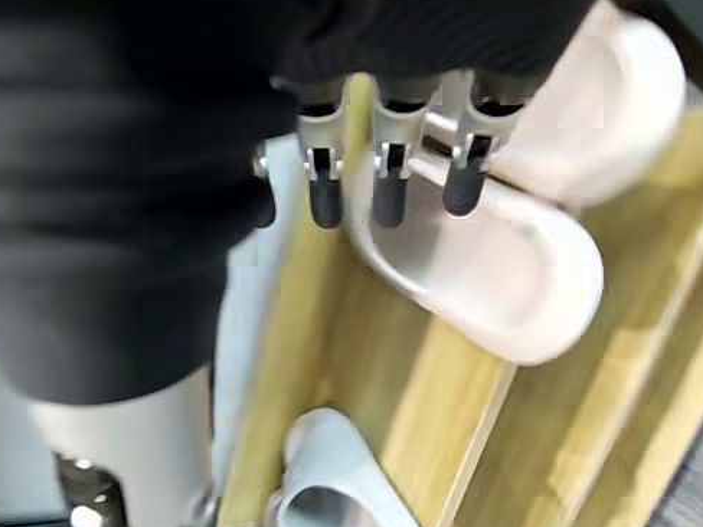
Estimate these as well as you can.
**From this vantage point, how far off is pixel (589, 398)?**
It's about 17 inches away.

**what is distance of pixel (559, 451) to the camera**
I'd estimate 17 inches.

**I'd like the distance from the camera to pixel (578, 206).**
Roughly 11 inches.

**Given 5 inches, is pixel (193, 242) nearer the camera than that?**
Yes

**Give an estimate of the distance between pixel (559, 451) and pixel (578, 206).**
My estimate is 11 inches.

